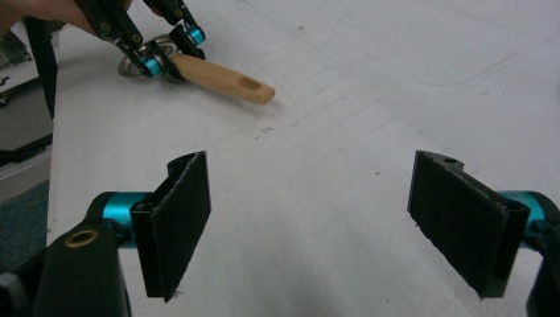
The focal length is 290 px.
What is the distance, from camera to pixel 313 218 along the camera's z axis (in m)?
0.158

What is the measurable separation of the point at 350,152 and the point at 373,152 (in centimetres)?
1.4

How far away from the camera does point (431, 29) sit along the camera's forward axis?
0.249 meters

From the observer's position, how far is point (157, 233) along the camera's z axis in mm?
67

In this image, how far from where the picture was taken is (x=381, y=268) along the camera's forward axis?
0.135 meters

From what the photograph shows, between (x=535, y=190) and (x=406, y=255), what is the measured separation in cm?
7.5

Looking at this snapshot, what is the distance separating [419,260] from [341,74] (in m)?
0.155

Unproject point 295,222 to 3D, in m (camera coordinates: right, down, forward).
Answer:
(0.008, 0.036, 0.159)

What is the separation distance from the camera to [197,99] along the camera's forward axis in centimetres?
25.3

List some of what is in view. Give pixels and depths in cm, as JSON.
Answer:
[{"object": "light wooden handle", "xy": [221, 79], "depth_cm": 22.8}]

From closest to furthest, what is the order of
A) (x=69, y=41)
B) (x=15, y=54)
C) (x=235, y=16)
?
1. (x=235, y=16)
2. (x=69, y=41)
3. (x=15, y=54)

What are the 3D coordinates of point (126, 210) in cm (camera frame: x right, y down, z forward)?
(-4.0, 1.4, 7.4)

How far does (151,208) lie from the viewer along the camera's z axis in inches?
2.67

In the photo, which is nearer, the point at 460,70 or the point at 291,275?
the point at 291,275

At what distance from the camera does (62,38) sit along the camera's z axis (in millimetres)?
422

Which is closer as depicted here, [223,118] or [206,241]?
[206,241]

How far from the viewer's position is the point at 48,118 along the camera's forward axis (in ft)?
5.101

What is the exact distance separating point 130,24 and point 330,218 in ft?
0.751
